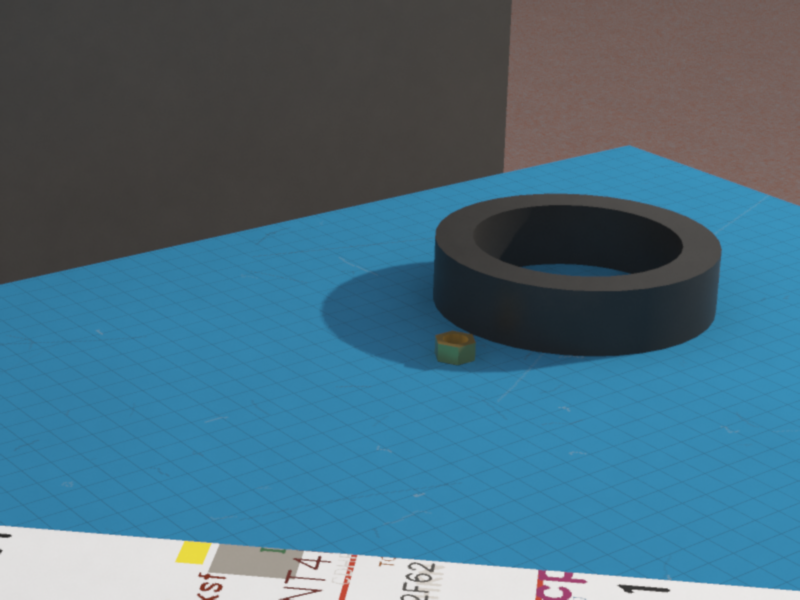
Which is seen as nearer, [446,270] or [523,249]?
[446,270]

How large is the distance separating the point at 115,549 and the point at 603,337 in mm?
205

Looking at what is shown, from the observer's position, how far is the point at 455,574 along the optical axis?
52.7cm

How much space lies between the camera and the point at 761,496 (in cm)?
57.5

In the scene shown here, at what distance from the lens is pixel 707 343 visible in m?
0.68

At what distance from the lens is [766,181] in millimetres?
3257

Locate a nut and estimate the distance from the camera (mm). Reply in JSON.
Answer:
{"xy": [455, 348], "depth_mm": 656}

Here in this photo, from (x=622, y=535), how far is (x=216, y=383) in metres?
0.16

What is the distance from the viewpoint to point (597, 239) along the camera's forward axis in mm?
746

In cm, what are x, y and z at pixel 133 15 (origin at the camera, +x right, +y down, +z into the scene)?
(-11.3, -12.1, 83.2)

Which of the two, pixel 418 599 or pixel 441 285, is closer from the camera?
pixel 418 599

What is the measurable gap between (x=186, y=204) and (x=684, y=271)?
281mm

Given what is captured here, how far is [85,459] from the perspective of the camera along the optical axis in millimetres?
585

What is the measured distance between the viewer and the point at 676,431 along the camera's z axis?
0.61 meters

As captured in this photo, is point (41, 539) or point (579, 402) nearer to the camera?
point (41, 539)

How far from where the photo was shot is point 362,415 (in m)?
0.62

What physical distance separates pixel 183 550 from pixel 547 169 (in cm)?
37.2

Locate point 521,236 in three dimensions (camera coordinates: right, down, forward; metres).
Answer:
(0.046, -0.024, 0.743)
